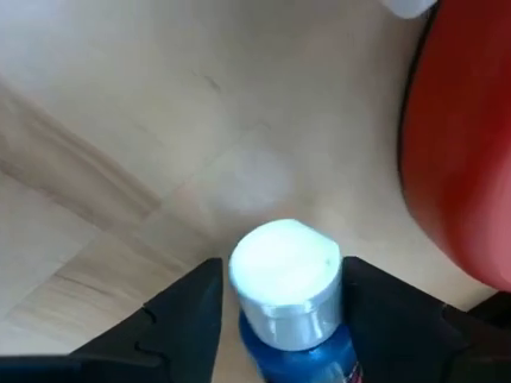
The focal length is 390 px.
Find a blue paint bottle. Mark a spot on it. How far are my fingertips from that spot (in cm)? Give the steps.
Where the fingertips would meet: pixel (292, 276), depth ~ 10.9 cm
Blue paint bottle: pixel (286, 257), depth ~ 9.6 cm
Forward = object depth - fingertip depth = 9.6 - 10.9 = -1.3 cm
Right of the fingertips ~ -0.3 cm
Down from the fingertips ~ -0.7 cm
Straight-line distance = sqrt(forward**2 + right**2 + down**2) = sqrt((-1.3)**2 + (-0.3)**2 + (-0.7)**2) = 1.5 cm
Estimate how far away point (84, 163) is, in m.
0.084
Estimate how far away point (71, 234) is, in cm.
9.4
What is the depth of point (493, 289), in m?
0.168
